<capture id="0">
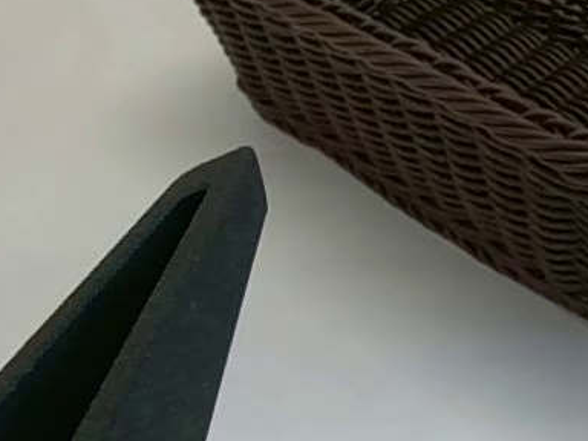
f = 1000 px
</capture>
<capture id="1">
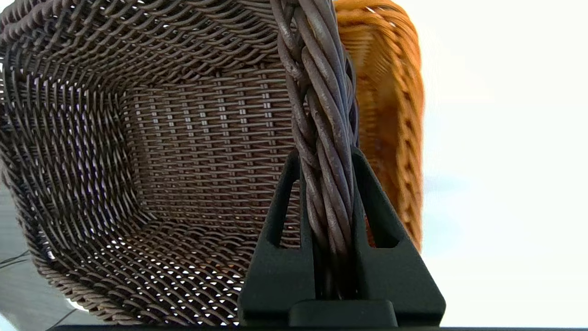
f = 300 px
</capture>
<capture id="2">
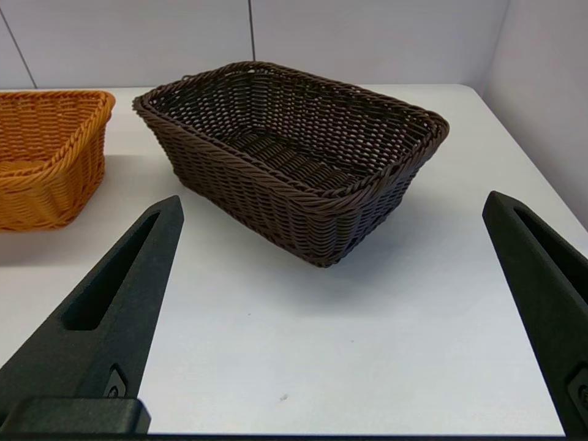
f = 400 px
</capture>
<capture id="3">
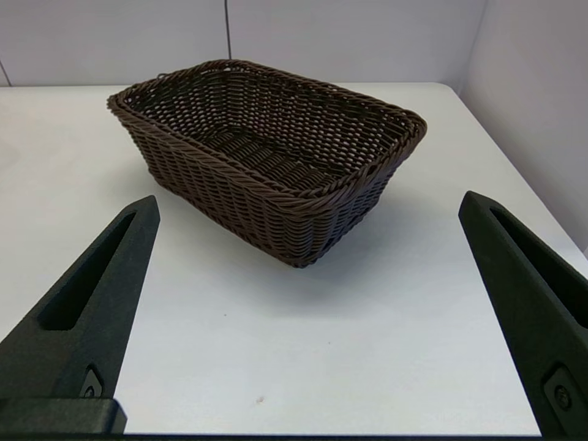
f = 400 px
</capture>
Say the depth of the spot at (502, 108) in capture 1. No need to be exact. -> 26 cm.
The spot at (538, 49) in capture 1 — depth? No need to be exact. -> 24 cm.
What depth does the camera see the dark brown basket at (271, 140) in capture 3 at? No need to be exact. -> 53 cm.
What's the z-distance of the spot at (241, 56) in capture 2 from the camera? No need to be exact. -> 71 cm.
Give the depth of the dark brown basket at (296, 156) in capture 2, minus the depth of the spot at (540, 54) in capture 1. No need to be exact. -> 28 cm.
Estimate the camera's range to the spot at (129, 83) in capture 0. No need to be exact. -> 55 cm.
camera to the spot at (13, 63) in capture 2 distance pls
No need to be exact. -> 70 cm.
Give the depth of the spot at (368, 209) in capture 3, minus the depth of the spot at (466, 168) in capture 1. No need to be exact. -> 16 cm.
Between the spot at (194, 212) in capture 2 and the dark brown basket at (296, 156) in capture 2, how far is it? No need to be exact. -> 16 cm.
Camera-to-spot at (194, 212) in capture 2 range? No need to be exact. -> 45 cm.
